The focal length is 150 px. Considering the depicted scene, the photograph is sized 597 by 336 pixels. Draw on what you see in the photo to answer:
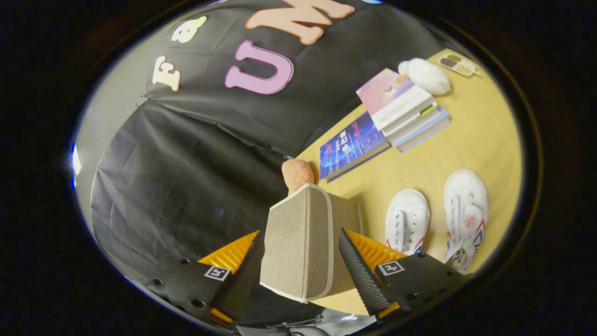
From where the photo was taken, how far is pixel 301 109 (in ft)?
2.37

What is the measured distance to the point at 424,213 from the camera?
0.621ft

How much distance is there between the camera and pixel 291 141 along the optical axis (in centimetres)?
92.0

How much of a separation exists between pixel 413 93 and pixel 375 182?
0.27 meters

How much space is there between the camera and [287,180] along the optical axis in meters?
0.63

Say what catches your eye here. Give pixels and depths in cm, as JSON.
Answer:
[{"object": "box", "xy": [303, 242], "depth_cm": 23.0}]

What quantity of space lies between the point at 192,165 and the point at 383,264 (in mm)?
896

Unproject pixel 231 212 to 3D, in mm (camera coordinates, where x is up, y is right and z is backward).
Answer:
(-227, -370, -716)

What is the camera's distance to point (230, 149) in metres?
0.83

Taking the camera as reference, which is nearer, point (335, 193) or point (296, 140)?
point (335, 193)

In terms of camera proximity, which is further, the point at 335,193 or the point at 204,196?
the point at 204,196

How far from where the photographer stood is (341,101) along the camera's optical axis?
63.9 cm

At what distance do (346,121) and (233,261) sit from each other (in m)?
0.63

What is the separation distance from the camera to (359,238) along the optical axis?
0.11 metres

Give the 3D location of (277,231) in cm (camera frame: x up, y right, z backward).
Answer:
(-15.1, -5.8, -32.8)

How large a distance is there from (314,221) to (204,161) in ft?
2.48

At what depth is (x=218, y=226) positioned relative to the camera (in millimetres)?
649

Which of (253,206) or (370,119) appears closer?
(370,119)
